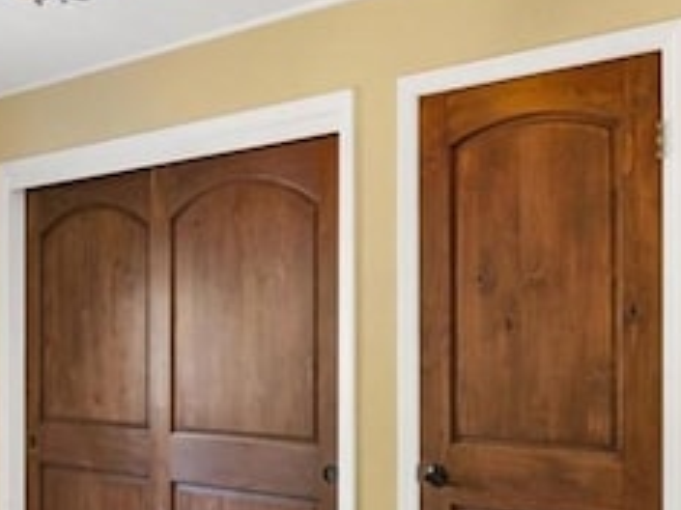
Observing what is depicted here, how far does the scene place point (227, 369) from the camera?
3.55 m

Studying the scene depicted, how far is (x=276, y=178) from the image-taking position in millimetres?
3474

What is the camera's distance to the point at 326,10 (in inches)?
131

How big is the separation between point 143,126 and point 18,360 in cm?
128

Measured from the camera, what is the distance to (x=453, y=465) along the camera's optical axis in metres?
2.89

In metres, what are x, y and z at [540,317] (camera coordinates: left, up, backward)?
(-0.56, -0.18, -2.78)

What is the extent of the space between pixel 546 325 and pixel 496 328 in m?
0.15

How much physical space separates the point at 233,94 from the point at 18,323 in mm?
1588

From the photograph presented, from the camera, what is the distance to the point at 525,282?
2822mm

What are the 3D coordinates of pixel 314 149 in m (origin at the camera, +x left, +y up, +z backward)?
(0.09, 0.34, -3.37)

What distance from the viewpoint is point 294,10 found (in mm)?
3382

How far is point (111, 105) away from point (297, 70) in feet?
3.16

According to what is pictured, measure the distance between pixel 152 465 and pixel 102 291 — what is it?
77 cm

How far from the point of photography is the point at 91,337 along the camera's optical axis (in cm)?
406

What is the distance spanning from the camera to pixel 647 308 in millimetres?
2607

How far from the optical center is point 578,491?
2666 millimetres

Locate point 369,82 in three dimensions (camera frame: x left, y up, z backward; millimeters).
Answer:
(-85, 531, -3207)

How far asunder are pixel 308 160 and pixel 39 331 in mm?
1664

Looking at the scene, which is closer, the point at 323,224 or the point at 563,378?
the point at 563,378
